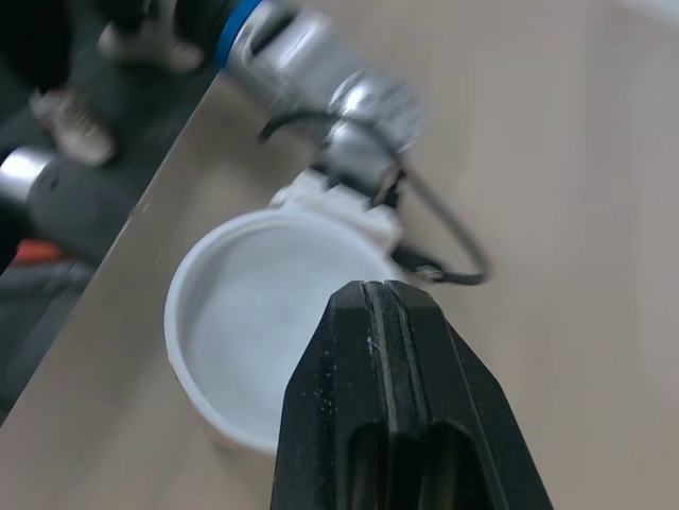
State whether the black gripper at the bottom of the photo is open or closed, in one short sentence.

The gripper is closed.

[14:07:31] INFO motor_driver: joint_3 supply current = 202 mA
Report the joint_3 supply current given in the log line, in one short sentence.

The joint_3 supply current is 202 mA.

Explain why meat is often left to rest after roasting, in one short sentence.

Resting helps the meat hold on to its juices when it is cut.

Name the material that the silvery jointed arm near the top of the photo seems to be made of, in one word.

Metal

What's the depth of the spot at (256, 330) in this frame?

5.2 in

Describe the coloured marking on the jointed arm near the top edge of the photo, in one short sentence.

It has a blue band around it.

